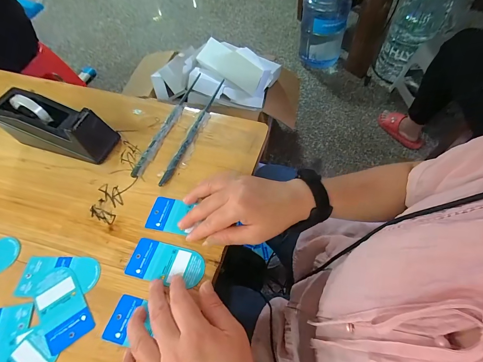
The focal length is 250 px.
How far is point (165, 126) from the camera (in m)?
0.415
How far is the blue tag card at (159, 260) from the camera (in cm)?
31.2
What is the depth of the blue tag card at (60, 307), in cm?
29.0
